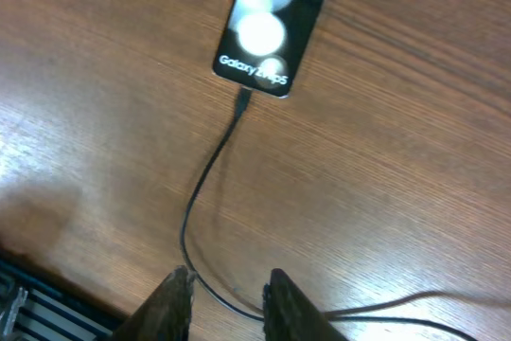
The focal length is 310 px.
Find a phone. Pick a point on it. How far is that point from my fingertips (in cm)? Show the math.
Where the fingertips would meet: at (230, 282), depth ≈ 9.5 cm
Phone: at (268, 28), depth ≈ 25.4 cm
Forward = object depth − fingertip depth = 25.4 − 9.5 = 15.9 cm
Right of the fingertips ≈ 3.1 cm
Down from the fingertips ≈ -15.2 cm
Total distance = √(forward² + right² + down²) = √(15.9² + 3.1² + (-15.2)²) = 22.2 cm
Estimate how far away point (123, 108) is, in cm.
29.1
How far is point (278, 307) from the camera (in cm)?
7.7
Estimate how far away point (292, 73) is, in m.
0.254
